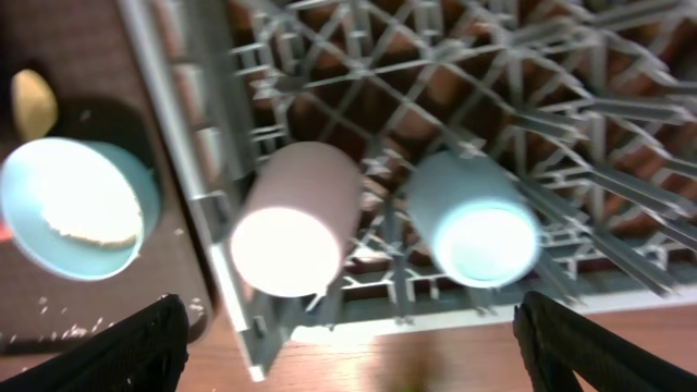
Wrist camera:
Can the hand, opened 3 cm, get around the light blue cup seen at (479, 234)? no
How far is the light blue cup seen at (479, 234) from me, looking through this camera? 18.6 cm
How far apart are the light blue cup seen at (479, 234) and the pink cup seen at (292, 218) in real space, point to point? 9.8 cm
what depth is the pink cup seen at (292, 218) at 17.5 cm
